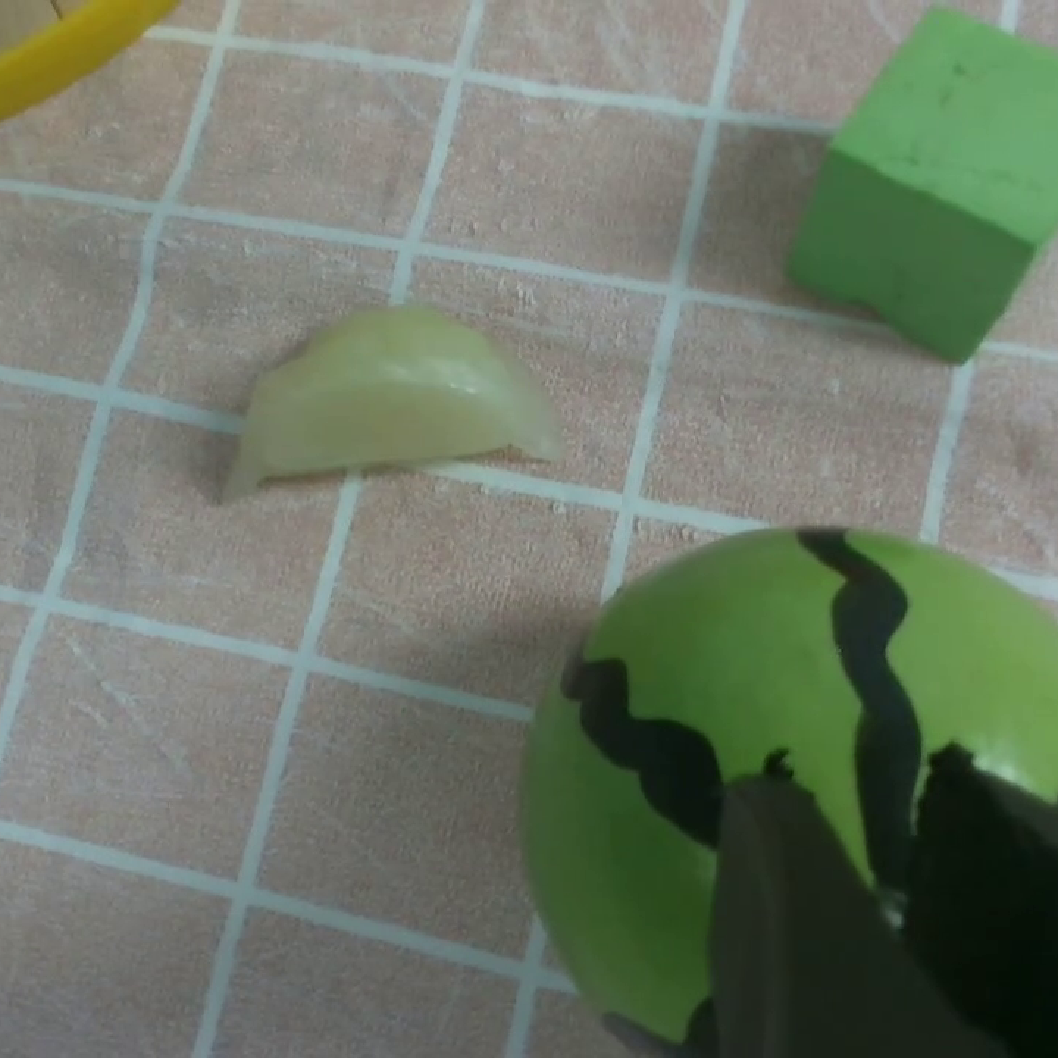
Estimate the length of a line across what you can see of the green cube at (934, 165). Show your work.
Physical size ≈ 3.5 cm
Edge pixels: (854, 111), (1049, 242)
Size in the image = sqrt((1049 - 854)^2 + (242 - 111)^2) = 235 px
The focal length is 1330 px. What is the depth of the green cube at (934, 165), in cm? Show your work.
Depth = focal length * physical size / size in the image = 1330 * 3.5 / 235 = 19.8 cm
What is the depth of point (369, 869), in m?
0.220
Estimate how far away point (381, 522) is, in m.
0.236
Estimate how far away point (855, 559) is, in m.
0.160
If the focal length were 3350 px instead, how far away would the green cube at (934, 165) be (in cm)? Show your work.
Depth = focal length * physical size / size in the image = 3350 * 3.5 / 235 = 49.9 cm
